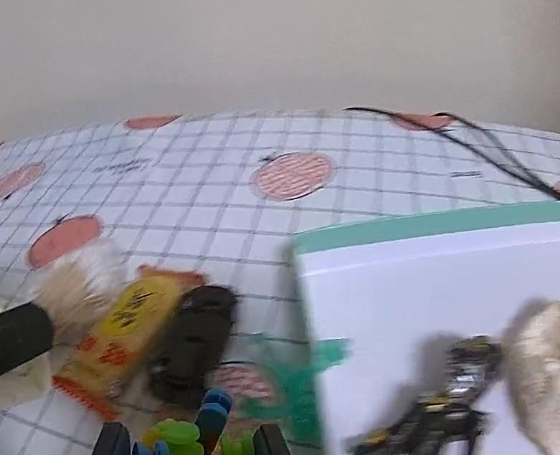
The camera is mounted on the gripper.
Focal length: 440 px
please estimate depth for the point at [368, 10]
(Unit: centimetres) 41.0 centimetres
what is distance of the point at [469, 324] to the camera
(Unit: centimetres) 23.3 centimetres
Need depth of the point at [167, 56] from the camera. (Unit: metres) 0.480 metres
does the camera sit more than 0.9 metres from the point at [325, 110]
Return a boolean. False
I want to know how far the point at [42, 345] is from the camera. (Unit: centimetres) 13.0 centimetres
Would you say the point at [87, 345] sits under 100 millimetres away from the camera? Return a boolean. False
